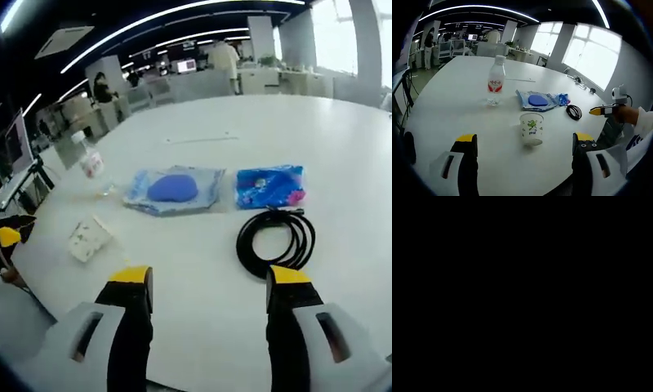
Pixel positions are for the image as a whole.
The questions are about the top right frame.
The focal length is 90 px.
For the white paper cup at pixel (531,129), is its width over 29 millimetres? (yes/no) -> Yes.
